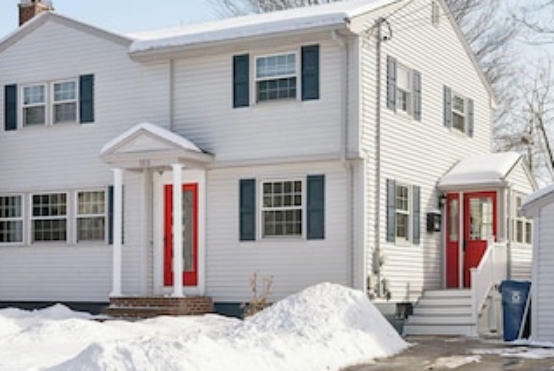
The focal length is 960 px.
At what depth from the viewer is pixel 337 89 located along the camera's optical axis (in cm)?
1782

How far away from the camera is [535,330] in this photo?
16.6m

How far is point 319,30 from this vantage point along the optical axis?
58.0ft

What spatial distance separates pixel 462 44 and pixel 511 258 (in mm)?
5979

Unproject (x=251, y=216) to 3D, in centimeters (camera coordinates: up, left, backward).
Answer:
(-60, 48, -1874)

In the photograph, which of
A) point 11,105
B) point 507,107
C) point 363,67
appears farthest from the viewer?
point 507,107

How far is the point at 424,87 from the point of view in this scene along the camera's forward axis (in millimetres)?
20516

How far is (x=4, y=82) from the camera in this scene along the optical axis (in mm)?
22175

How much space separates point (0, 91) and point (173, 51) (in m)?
5.08

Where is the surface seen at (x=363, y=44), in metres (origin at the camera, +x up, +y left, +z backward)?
(2.65, -1.62, -17.82)

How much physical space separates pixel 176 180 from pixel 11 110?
543 centimetres

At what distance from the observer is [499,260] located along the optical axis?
1899 centimetres

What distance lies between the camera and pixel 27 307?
846 inches

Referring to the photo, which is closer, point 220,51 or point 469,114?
point 220,51

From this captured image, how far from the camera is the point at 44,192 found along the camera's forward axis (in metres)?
21.5

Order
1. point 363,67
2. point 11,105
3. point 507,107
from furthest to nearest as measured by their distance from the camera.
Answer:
point 507,107, point 11,105, point 363,67

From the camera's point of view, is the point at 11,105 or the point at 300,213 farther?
the point at 11,105

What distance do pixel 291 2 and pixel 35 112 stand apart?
16530 mm

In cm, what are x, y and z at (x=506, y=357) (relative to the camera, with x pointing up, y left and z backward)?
(-258, -343, -1428)

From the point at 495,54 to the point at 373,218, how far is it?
1945cm

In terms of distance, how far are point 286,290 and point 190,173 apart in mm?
3122

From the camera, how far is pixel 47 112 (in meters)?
21.5

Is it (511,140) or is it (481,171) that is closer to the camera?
(481,171)
